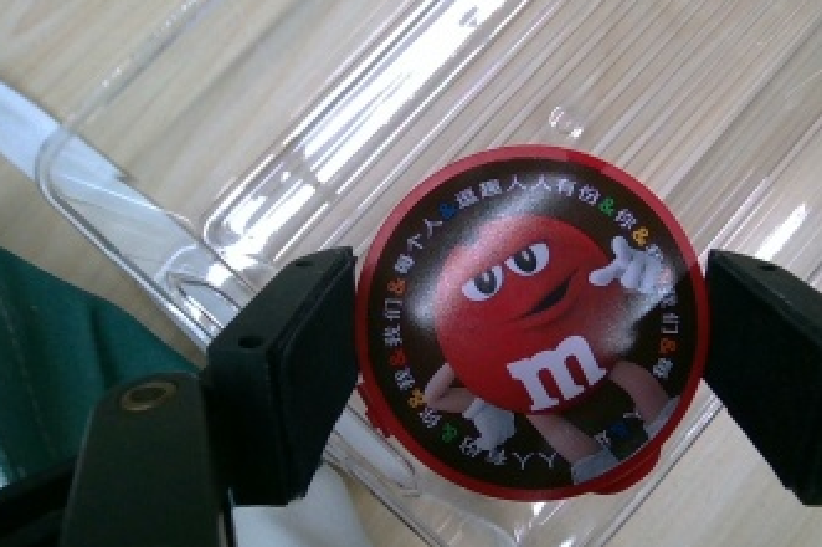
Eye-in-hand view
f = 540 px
Determine the physical width of the round tin.
2.4 in

